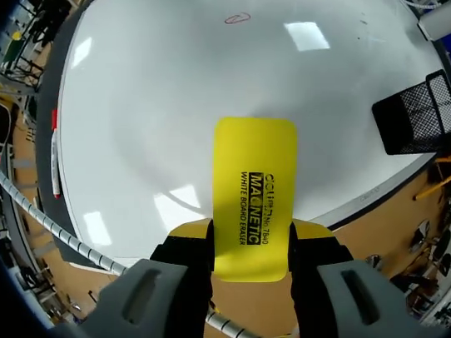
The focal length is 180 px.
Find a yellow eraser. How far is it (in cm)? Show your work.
Pixel: (255, 149)
Edges: (213, 198), (292, 201)
Apparent size = sqrt((292 - 213)**2 + (201 - 198)**2) = 79 px
Real size ~ 4.3 cm
Distance = focal length * real size / apparent size = 180 * 4.3 / 79 = 9.8 cm
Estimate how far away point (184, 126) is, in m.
0.171
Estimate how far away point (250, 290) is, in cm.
17.0
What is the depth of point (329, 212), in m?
0.172
